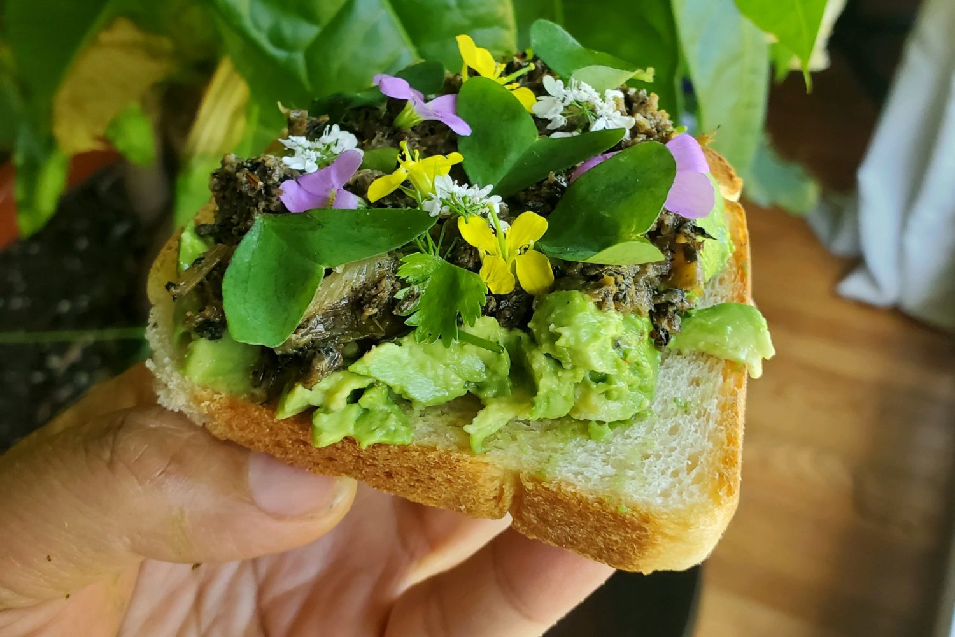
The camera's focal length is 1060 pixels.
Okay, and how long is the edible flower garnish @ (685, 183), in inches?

0.8in

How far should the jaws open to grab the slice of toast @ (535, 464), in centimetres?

10.2cm

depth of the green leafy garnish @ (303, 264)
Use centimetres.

16.8cm

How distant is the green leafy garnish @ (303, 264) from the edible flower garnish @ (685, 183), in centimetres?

6.4cm

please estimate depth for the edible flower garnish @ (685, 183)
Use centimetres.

17.6cm

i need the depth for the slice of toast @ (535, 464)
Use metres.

0.183m

